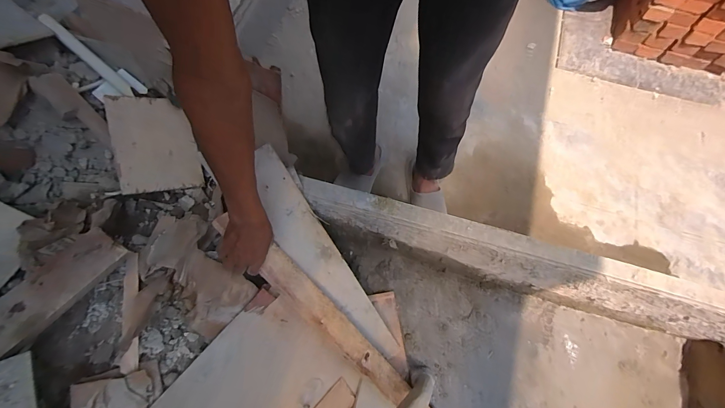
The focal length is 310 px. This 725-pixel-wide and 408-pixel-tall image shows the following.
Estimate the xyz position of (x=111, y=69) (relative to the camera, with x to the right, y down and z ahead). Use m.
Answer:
(-0.536, -0.286, 0.670)

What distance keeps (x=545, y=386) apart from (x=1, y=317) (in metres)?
1.07

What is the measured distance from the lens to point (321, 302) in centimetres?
66.1

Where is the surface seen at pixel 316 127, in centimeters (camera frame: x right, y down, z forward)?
(-16.3, -27.4, 112.7)

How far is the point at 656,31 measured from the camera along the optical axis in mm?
1133

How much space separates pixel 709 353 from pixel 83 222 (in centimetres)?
139.8

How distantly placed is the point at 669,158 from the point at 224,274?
1434 millimetres

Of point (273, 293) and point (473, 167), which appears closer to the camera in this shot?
point (273, 293)

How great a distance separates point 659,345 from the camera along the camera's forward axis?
0.83 meters

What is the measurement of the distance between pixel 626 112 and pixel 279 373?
4.642 ft

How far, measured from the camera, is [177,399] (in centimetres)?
51.1

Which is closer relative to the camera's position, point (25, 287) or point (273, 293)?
point (25, 287)

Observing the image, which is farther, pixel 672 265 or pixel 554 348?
pixel 672 265

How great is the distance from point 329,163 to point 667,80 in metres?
1.32

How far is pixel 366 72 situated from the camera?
21.76 inches

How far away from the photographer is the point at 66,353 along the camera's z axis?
471 mm

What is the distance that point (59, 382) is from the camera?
1.567ft

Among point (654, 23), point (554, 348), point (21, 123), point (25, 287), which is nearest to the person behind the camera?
point (25, 287)

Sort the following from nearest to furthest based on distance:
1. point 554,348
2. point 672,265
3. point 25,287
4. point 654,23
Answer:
point 25,287 → point 554,348 → point 672,265 → point 654,23

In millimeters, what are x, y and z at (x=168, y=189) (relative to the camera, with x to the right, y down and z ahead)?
(-409, -30, 664)

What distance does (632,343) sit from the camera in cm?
83.9

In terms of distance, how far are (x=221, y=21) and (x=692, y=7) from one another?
1524mm

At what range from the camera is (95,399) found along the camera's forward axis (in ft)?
1.56
